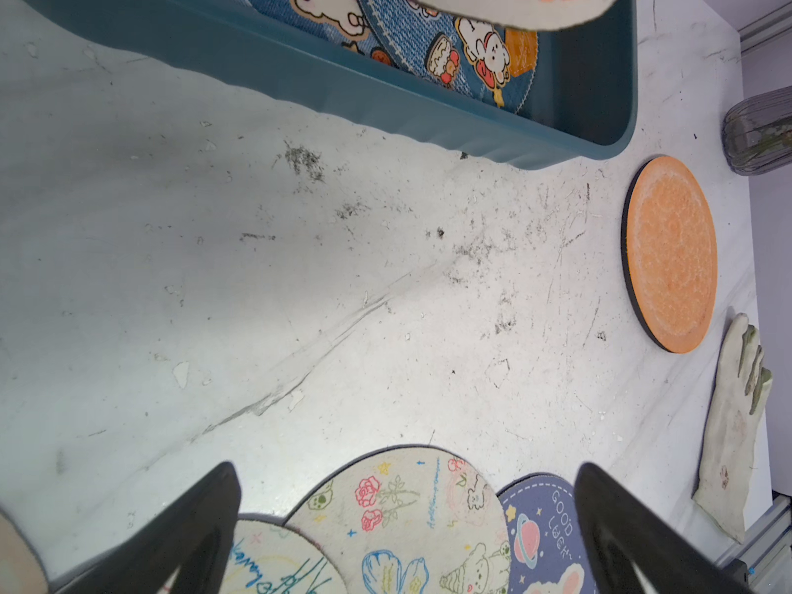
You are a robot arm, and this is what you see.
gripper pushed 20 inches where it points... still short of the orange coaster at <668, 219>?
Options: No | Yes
No
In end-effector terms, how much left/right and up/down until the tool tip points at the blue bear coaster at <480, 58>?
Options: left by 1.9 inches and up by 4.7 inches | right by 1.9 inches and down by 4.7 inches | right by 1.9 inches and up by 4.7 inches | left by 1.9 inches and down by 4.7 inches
right by 1.9 inches and up by 4.7 inches
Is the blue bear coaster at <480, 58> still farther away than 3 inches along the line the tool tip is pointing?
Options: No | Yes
Yes
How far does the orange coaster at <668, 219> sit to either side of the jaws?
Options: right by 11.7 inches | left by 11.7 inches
right by 11.7 inches
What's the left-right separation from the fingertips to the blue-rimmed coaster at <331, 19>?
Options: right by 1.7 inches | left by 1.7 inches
left by 1.7 inches
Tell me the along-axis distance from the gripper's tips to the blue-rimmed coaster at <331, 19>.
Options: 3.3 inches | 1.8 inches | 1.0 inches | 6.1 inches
6.1 inches
